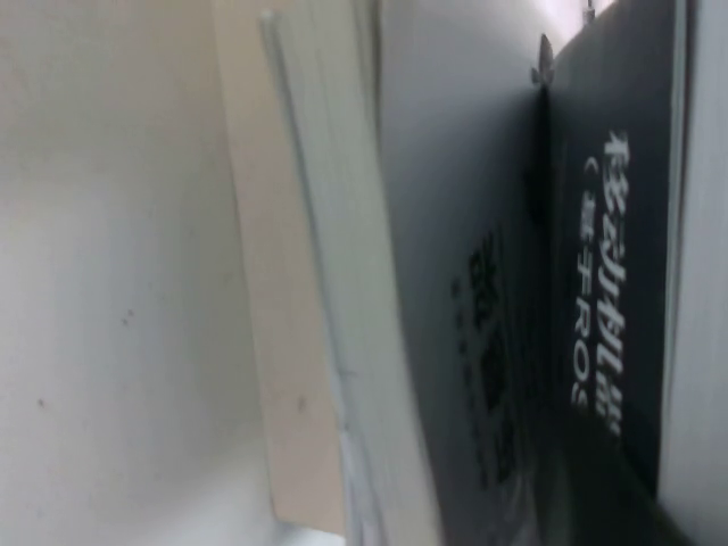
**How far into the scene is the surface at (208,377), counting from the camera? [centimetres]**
about 18.9cm

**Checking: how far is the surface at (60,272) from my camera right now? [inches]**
about 5.9in

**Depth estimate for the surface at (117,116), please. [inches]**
about 6.4in

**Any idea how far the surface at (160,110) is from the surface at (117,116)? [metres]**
about 0.014m

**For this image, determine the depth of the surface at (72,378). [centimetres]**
about 15.1cm

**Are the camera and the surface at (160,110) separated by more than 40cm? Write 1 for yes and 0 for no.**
0

